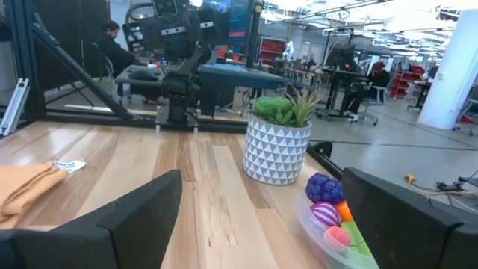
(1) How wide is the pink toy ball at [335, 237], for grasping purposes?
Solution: 30 mm.
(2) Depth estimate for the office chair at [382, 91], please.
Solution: 5135 mm.
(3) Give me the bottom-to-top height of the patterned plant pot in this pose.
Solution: 115 mm.
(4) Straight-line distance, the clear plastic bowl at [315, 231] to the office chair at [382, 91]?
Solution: 5742 mm.
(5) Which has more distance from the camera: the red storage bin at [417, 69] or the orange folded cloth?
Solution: The red storage bin.
